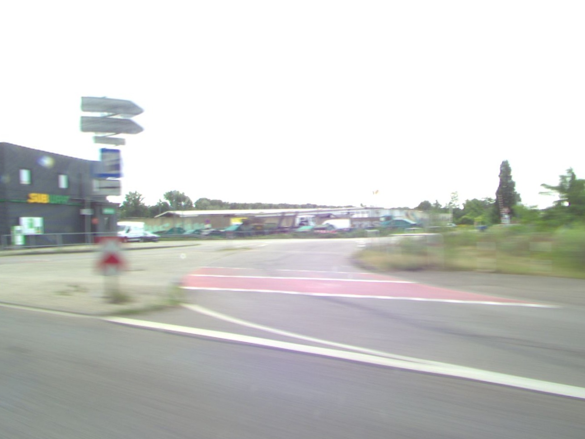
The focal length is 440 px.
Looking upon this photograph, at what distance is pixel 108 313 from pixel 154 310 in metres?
0.77

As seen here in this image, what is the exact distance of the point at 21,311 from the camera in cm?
822

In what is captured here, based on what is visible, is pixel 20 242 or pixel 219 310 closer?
pixel 219 310

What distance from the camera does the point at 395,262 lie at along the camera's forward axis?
13.9 meters

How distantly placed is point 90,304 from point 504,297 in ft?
27.3

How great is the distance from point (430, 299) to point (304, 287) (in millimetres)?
3153

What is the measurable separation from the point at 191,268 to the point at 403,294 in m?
9.26

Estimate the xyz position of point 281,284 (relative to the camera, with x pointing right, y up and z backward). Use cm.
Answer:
(-26, -161, -1147)

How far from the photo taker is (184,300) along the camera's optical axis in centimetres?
884

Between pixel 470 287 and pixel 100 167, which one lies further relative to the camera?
pixel 470 287

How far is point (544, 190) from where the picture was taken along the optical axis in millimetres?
37513

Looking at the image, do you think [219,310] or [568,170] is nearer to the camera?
[219,310]

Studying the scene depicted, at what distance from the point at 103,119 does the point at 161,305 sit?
12.6ft

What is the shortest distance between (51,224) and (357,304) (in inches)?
1358

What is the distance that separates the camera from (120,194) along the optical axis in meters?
9.22

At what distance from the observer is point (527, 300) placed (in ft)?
27.8

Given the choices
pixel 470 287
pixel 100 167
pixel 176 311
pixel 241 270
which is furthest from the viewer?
pixel 241 270

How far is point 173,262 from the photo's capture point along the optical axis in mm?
19011

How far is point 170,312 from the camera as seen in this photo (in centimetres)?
782

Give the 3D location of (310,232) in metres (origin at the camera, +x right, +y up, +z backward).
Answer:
(2.14, -1.47, -50.87)

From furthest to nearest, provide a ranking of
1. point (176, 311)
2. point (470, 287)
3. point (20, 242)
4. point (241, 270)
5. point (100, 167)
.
point (20, 242), point (241, 270), point (470, 287), point (100, 167), point (176, 311)

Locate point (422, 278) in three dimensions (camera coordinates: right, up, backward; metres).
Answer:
(3.61, -1.56, -12.04)

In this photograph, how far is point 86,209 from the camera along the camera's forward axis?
39433mm
